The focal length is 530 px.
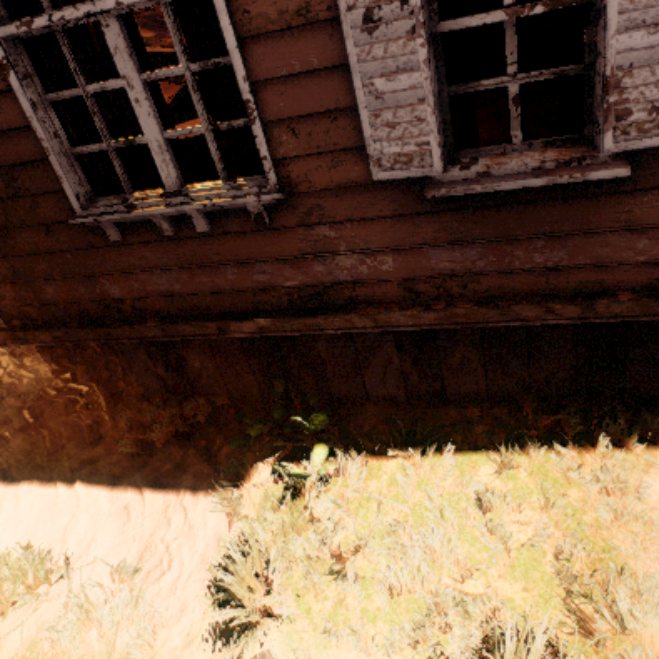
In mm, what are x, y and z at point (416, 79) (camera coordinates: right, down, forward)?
(416, -1198, 2401)

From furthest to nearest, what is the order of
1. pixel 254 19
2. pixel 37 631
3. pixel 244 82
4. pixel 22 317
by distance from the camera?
pixel 22 317 > pixel 37 631 > pixel 244 82 > pixel 254 19

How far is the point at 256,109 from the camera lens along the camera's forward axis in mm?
2692

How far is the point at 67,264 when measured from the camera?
3.75 m

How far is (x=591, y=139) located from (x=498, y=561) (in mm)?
2225

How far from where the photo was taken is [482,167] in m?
2.62

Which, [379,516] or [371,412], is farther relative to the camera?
[371,412]

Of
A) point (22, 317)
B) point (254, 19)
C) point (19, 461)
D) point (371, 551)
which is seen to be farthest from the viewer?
point (19, 461)

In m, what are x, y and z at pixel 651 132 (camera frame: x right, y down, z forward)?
(1.49, -0.92, 2.35)

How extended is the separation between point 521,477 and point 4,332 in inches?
152

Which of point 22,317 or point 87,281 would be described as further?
point 22,317

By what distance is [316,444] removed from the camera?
3705 millimetres

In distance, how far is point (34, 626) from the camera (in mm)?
3324

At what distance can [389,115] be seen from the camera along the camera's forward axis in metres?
2.55

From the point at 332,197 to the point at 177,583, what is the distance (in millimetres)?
2398

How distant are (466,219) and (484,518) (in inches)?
66.2

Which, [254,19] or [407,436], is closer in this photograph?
[254,19]

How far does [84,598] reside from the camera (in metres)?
3.40

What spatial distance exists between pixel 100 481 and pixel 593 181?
382cm

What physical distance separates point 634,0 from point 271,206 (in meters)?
2.02

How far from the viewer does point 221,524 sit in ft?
11.8

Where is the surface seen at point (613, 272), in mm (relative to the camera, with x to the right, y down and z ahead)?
(1559, -326, 2899)

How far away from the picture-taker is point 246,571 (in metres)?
3.07
